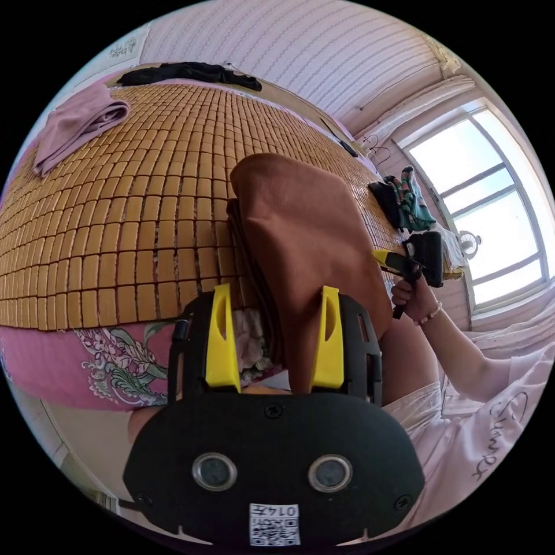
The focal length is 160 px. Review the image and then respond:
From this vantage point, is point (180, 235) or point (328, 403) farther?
point (180, 235)

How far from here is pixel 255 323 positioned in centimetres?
19.7

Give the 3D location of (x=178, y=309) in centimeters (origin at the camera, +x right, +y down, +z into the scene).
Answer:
(-10.9, 2.9, 15.2)

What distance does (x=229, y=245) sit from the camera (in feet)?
0.655

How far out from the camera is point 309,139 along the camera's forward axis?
49.1cm

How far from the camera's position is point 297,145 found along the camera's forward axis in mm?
412

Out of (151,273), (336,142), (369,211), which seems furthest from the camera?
(336,142)

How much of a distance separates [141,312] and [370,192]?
3.105 ft

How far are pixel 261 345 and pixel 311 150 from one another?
0.619 metres

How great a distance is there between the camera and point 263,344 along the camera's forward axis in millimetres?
197

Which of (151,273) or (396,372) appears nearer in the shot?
(151,273)

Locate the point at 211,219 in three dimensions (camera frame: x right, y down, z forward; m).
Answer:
(-0.092, -0.083, 0.195)

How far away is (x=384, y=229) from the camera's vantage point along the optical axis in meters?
0.597

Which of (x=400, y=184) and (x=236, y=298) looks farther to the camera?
(x=400, y=184)

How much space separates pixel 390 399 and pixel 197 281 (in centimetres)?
47.2

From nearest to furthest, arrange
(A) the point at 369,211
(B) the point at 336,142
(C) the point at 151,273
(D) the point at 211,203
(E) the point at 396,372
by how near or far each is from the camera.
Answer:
(C) the point at 151,273, (D) the point at 211,203, (E) the point at 396,372, (A) the point at 369,211, (B) the point at 336,142

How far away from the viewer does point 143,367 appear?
0.118 meters

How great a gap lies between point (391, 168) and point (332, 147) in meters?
1.224

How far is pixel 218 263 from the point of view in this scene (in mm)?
187

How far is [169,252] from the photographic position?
16.0cm

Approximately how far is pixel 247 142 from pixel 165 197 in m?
0.253

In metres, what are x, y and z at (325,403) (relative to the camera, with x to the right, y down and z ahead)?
(0.016, 0.043, 0.047)

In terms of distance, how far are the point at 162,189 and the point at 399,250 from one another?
0.877m
